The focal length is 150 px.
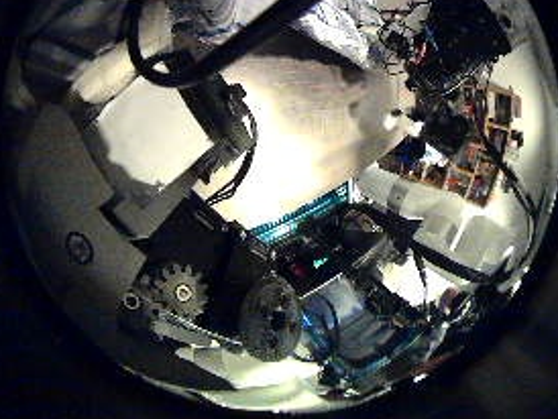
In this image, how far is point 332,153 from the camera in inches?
9.46

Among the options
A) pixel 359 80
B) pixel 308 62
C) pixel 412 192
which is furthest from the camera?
pixel 412 192

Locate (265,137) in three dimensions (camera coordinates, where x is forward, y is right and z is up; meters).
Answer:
(0.178, -0.017, 0.088)

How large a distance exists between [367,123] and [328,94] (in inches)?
4.64

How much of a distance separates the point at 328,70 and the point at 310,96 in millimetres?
54

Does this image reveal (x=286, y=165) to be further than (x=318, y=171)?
No

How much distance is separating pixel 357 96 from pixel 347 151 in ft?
0.333

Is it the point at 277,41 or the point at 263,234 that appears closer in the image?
the point at 277,41

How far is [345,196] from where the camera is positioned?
0.481 meters

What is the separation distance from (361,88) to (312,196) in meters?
0.213

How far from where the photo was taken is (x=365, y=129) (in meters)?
0.242

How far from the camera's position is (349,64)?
15.1 cm

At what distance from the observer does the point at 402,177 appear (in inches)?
13.59

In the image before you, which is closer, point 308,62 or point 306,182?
point 308,62

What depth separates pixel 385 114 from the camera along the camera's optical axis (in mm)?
247

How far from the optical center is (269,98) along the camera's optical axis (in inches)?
5.85

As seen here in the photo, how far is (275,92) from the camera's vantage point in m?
0.146

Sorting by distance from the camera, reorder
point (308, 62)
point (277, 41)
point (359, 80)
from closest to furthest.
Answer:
point (277, 41) < point (308, 62) < point (359, 80)

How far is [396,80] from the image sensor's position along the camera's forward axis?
20.6 centimetres

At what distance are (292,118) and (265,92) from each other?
0.051 meters

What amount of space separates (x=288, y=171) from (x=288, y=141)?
0.155ft

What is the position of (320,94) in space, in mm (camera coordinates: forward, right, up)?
(168, 61, 154)

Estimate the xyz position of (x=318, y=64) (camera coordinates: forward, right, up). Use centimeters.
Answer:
(13.8, 5.7, 18.7)
